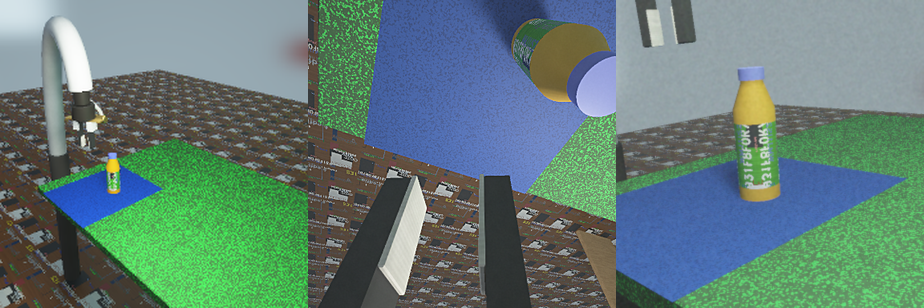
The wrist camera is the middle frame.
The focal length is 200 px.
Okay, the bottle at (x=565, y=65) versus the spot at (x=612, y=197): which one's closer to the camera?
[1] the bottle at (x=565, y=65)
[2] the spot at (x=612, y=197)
[1]
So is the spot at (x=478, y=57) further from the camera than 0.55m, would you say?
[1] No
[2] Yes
[1]
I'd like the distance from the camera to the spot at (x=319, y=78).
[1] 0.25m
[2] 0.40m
[1]
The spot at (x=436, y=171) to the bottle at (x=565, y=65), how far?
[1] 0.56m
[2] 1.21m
[2]
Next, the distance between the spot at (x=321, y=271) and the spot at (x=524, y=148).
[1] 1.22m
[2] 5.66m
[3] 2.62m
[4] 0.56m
[3]
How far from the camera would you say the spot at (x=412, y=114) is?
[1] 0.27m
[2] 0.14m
[1]
